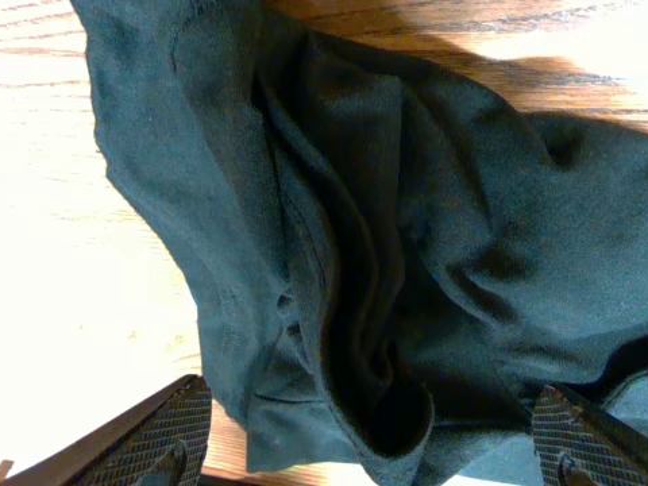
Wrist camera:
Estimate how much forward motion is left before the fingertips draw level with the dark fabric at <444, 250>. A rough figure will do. 6 centimetres
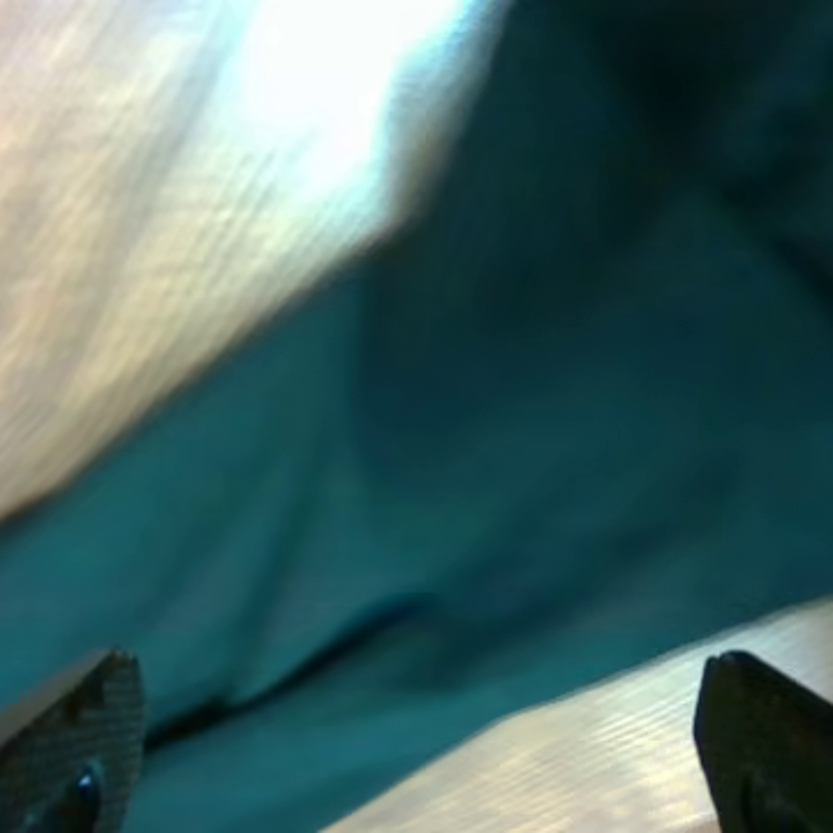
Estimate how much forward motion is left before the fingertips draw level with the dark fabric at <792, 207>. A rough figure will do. 8 centimetres
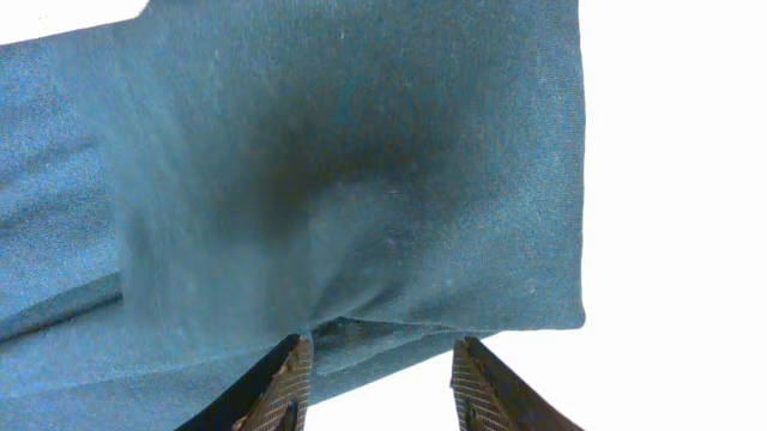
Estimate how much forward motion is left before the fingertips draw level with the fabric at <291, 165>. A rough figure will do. 7 centimetres
